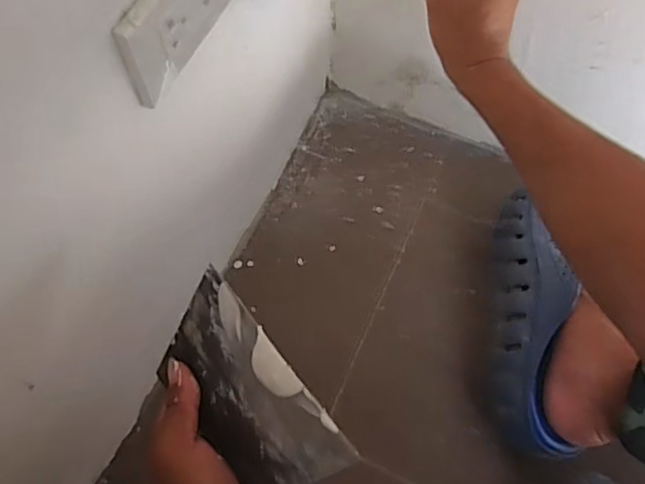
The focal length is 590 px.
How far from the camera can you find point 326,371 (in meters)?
0.64

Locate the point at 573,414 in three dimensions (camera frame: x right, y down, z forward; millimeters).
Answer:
(225, 154, 550)

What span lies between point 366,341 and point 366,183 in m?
0.20

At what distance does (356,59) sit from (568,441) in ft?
1.57

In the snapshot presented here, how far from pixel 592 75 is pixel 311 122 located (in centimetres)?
33.7

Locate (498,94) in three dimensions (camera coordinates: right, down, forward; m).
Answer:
(0.133, -0.111, 0.449)

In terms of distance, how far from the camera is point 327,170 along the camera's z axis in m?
0.74

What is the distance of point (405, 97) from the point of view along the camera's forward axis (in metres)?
0.75

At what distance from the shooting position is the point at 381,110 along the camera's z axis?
2.592 feet

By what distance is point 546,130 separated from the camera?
0.43 metres

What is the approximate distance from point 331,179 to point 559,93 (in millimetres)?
274

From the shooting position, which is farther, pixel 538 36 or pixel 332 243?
pixel 332 243

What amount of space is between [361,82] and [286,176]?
15.9 centimetres

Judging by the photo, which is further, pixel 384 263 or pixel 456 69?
pixel 384 263

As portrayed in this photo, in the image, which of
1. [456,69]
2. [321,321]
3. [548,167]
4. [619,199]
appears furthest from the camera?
[321,321]

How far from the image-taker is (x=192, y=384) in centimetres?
40.2

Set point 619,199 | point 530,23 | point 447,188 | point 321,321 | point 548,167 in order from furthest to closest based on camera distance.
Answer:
1. point 447,188
2. point 321,321
3. point 530,23
4. point 548,167
5. point 619,199

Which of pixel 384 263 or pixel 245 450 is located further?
pixel 384 263

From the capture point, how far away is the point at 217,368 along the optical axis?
0.40 m

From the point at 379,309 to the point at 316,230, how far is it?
0.392 feet

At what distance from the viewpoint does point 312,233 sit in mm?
704

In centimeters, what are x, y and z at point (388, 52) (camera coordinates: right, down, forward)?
(7.9, -22.6, 70.2)

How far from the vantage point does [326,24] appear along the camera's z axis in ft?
2.21
